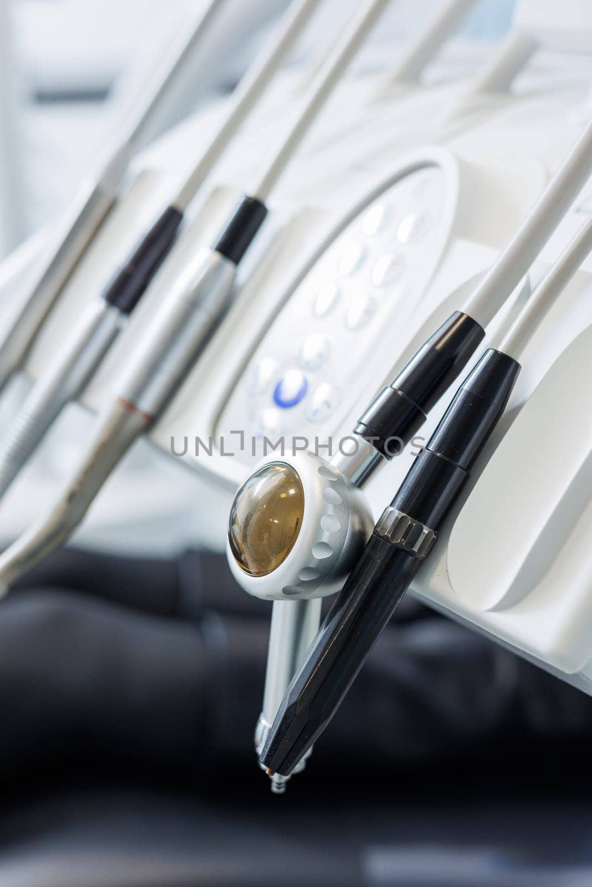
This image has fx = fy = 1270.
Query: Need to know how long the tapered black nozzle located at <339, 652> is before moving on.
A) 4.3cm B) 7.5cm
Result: B
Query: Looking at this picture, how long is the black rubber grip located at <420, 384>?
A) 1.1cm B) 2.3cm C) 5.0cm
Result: C
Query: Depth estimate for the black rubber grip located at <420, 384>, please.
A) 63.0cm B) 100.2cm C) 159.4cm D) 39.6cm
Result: D
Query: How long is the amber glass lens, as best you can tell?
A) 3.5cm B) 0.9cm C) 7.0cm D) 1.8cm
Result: A
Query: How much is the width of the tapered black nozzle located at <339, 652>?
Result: 1.6cm.
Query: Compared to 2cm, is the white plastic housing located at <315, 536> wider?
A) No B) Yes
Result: B
